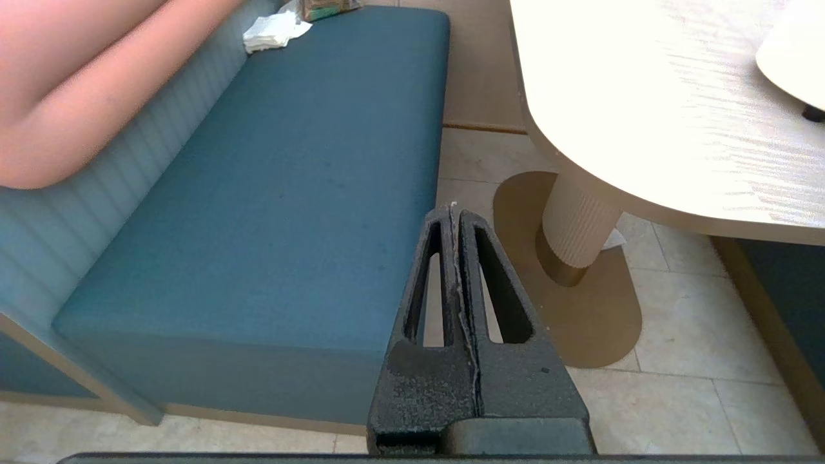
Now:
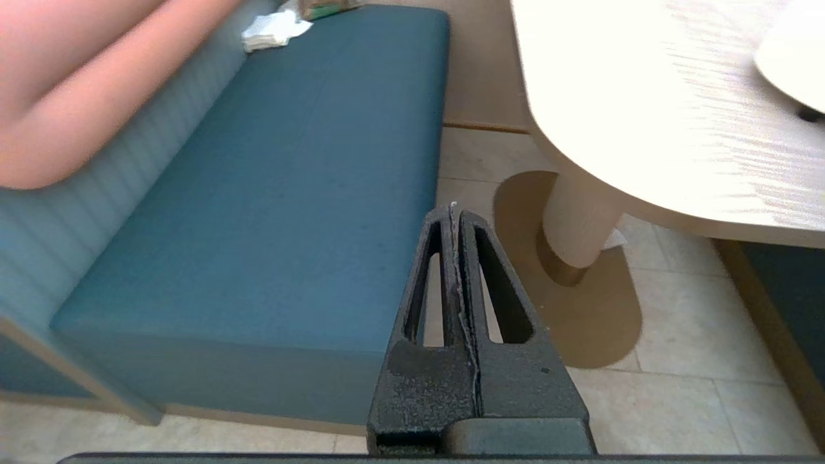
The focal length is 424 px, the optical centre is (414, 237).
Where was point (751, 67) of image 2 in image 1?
[750, 67]
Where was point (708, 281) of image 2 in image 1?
[707, 281]
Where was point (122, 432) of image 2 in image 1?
[123, 432]
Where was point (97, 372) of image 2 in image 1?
[97, 371]
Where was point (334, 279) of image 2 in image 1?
[334, 278]
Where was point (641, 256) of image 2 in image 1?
[641, 256]
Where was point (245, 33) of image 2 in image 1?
[245, 34]
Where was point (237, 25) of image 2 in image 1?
[238, 26]
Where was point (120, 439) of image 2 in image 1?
[121, 439]
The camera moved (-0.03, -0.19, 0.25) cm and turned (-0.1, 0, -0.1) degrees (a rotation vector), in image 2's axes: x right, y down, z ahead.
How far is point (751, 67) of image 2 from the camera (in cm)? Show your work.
Same point in image 1: (750, 67)
Lens distortion: small
Without the rotation = (750, 67) rotated by (0.1, 0, 0.1) degrees = (751, 67)
Disparity in x = 751 - 751 = 0 px, too small to triangulate
Depth by eye ≈ 52.3 cm
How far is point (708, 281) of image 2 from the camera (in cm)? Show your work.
Same point in image 1: (707, 281)
Lens distortion: small
Without the rotation = (707, 281) rotated by (0.1, 0, 0.1) degrees = (707, 281)
Disparity in x = 707 - 708 = -1 px, too small to triangulate
Depth by eye ≈ 126.3 cm
